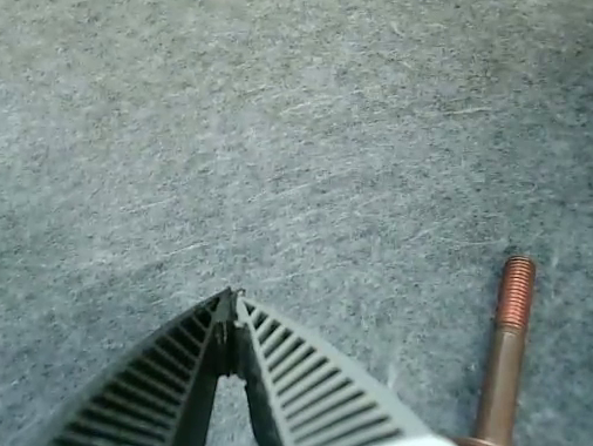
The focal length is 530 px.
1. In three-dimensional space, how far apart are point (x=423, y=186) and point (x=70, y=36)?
191 millimetres
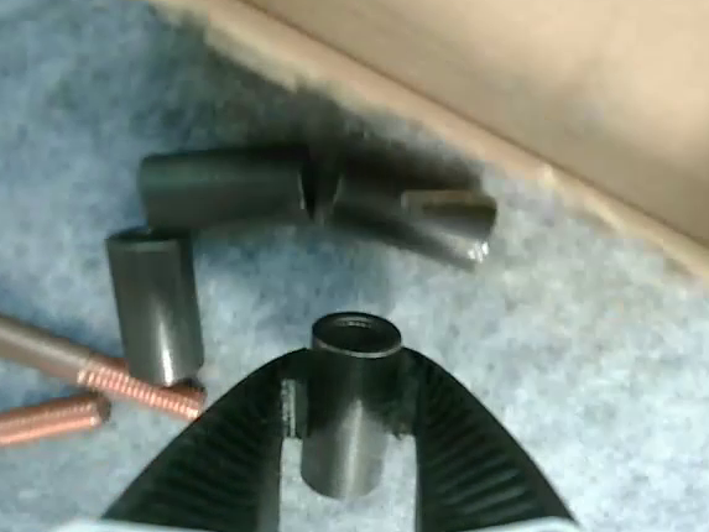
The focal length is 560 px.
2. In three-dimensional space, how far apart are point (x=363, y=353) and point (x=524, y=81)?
71 millimetres
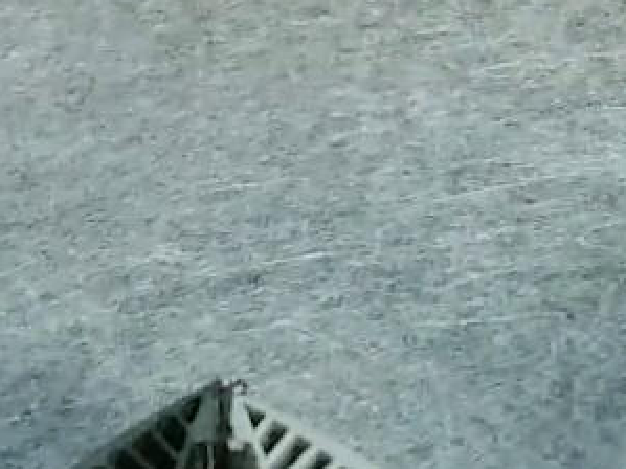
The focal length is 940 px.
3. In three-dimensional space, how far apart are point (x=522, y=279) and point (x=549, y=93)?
58 millimetres
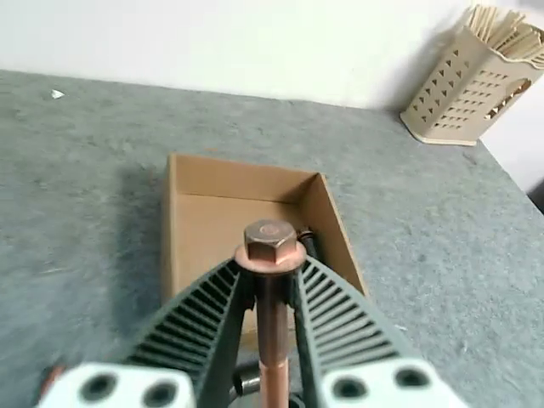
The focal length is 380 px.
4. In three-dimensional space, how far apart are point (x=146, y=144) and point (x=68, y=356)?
227 millimetres
